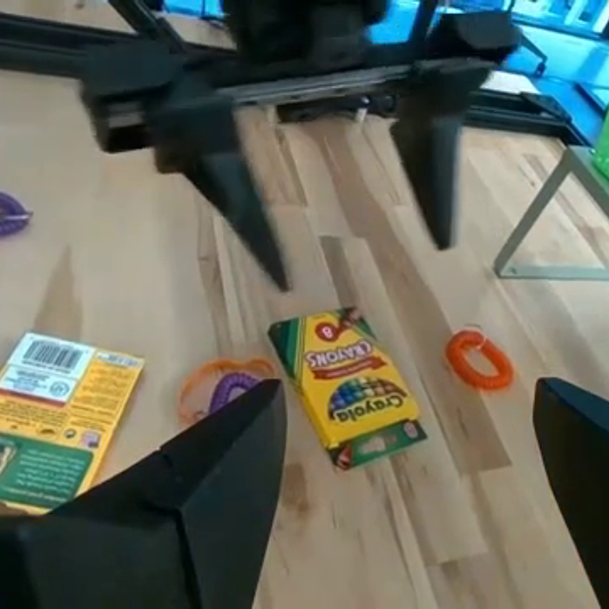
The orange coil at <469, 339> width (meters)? ~0.055 m
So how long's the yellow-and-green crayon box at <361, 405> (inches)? ~4.4 in
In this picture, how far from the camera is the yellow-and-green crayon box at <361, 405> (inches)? ~14.2 in
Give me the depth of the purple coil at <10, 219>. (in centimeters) ~37.9 cm
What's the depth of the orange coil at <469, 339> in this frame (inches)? ~17.2 in
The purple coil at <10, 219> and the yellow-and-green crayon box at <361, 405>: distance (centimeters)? ~27.7 cm
